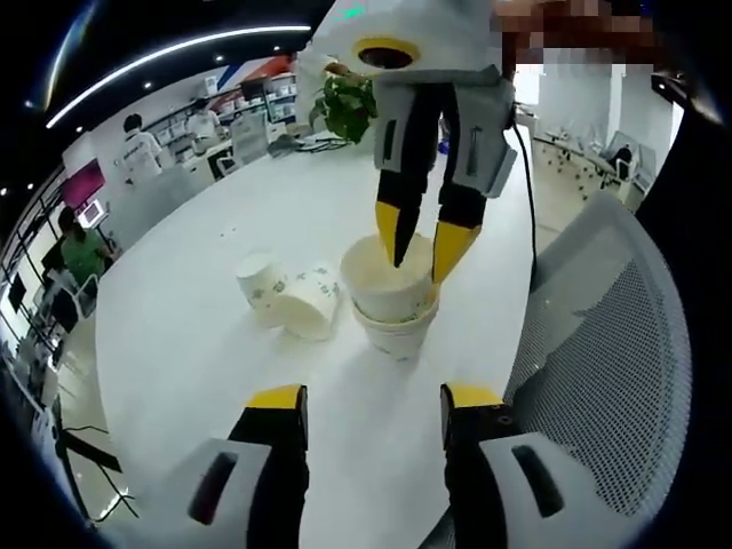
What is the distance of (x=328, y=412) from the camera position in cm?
21.4

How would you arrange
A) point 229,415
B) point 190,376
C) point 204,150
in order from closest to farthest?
point 229,415 < point 190,376 < point 204,150

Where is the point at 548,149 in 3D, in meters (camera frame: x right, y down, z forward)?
(3.500, -2.483, 3.355)

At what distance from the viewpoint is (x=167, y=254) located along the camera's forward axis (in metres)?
0.49

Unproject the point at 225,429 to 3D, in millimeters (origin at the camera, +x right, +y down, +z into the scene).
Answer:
(-166, 176, 196)

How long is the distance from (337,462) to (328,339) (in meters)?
0.14

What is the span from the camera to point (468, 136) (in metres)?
0.11

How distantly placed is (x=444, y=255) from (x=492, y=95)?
0.340 ft

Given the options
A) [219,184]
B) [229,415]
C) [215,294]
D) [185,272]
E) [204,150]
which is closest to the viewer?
[229,415]

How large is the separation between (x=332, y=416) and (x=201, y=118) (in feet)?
13.40

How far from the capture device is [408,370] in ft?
0.79

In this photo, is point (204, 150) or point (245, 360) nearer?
point (245, 360)

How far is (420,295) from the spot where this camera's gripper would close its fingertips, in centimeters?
7.1

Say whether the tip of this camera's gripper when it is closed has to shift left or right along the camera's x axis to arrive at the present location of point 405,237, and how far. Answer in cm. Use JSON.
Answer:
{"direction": "right", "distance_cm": 2.8}

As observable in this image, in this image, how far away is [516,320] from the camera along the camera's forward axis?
26.1 centimetres

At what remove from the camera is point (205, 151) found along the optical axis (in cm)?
228.8

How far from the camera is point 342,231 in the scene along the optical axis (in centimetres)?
43.8

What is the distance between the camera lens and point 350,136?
742 millimetres

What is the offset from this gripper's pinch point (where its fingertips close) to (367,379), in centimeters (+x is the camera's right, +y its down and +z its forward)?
(-0.2, 5.9, 11.3)

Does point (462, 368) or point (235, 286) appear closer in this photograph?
point (462, 368)

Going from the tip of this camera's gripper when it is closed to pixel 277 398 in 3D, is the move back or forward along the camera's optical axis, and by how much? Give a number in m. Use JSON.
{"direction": "back", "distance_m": 0.035}

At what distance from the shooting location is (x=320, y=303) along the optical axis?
0.818 ft

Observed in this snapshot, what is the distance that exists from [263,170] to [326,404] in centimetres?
92.2

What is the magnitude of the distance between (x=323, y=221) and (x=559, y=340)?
457 millimetres

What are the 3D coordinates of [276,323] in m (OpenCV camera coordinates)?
(-0.125, 0.063, 0.297)

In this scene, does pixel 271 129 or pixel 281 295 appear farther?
pixel 271 129

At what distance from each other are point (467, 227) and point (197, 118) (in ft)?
13.50
